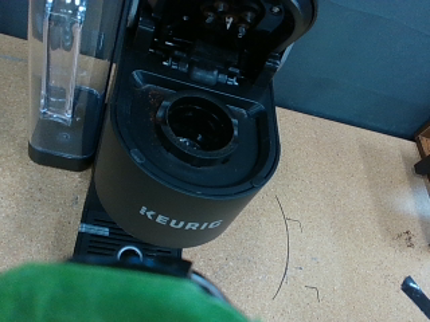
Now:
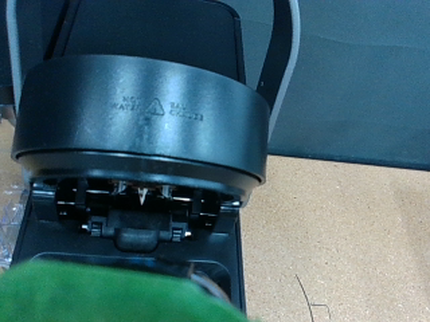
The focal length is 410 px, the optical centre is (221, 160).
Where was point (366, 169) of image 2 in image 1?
[337, 125]
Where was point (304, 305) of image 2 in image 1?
[281, 218]
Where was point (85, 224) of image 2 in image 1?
[165, 61]
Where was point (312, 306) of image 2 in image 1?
[287, 220]
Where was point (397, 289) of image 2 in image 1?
[356, 218]
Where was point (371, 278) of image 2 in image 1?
[336, 207]
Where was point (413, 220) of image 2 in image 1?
[372, 170]
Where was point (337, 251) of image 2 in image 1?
[310, 183]
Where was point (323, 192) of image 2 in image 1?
[301, 137]
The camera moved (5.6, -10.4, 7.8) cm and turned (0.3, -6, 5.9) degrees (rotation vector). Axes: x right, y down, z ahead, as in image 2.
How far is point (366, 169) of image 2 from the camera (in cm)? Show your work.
In image 1: (337, 125)
Lens distortion: small
Corrected for the turn = (337, 125) rotated by (-0.3, 6, -5.9) degrees = (380, 112)
Parallax in y = 112 − 169 = -57 px
Pixels from centre = 112 − 160 = -48 px
Depth = (focal length × move down − pixels from centre × move ahead) ÷ parallax = (410 × (-10.4) − (-48) × 7.8) ÷ (-57) = (-4264 − (-374.4)) ÷ (-57) = -3889.6 ÷ (-57) = 68.2 cm
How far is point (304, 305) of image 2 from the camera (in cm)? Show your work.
In image 1: (281, 218)
Lens distortion: small
Corrected for the turn = (281, 218) rotated by (-0.3, 6, -5.9) degrees = (332, 213)
Parallax in y = 213 − 305 = -92 px
Pixels from centre = 213 − 160 = 53 px
Depth = (focal length × move down − pixels from centre × move ahead) ÷ parallax = (410 × (-10.4) − 53 × 7.8) ÷ (-92) = (-4264 − 413.4) ÷ (-92) = -4677.4 ÷ (-92) = 50.8 cm
